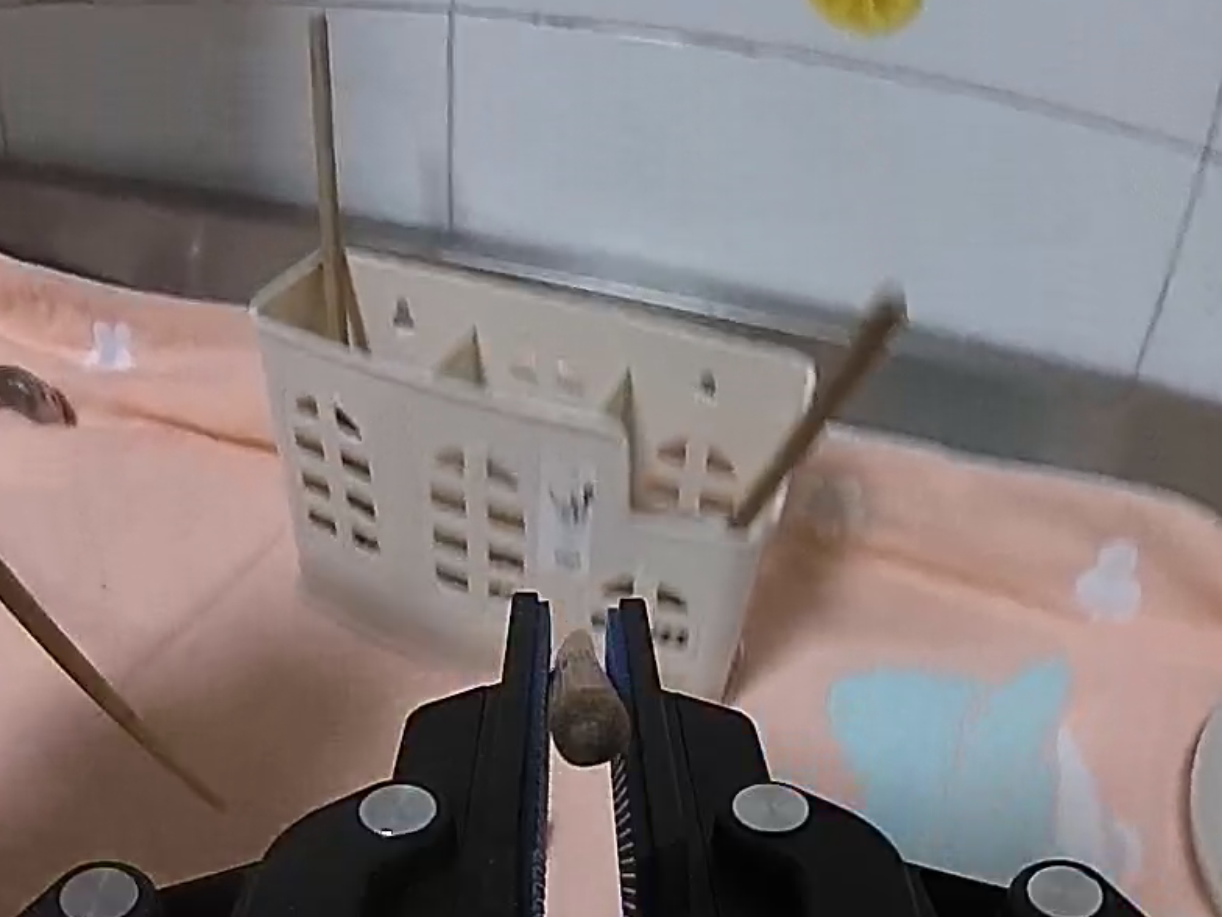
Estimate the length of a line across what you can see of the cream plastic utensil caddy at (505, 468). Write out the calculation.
Physical span ≈ 14.7 cm
Endpoints: (464, 654), (545, 288)
Span in the image = √((545 - 464)² + (654 - 288)²) = 375 px
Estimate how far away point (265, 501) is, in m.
0.456
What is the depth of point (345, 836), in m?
0.069
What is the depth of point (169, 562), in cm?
41.5
